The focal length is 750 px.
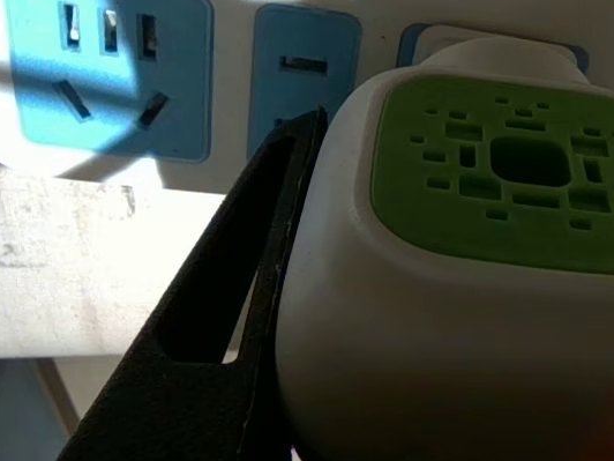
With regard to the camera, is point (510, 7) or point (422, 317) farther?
point (510, 7)

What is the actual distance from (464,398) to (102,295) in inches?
5.98

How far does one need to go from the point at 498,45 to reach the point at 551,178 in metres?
0.037

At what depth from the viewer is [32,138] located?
14.6 cm

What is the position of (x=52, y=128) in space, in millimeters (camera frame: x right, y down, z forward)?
(-46, -19, 144)

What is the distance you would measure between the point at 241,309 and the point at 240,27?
0.058 metres

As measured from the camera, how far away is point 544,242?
0.244 ft

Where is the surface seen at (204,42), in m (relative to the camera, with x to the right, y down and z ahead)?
(-0.017, -0.033, 0.132)

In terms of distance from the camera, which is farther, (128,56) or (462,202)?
(128,56)

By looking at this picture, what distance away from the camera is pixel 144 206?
0.611ft

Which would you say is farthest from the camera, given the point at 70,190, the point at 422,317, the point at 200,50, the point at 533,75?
the point at 70,190

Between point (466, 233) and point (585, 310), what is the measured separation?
0.046 ft

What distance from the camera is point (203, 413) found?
75 millimetres

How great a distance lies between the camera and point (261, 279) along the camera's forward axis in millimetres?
89

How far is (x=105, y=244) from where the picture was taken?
195mm

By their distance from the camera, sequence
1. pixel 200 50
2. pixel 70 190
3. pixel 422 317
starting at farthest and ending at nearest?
pixel 70 190, pixel 200 50, pixel 422 317

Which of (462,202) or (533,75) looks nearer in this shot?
(462,202)

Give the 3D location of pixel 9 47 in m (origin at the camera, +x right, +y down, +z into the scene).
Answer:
(-0.051, -0.032, 0.136)

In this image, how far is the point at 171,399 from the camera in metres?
0.077

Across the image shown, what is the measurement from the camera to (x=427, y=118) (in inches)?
3.47

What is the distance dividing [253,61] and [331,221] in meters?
0.062

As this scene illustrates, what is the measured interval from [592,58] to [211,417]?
9.0 cm

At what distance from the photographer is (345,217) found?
7.8 centimetres
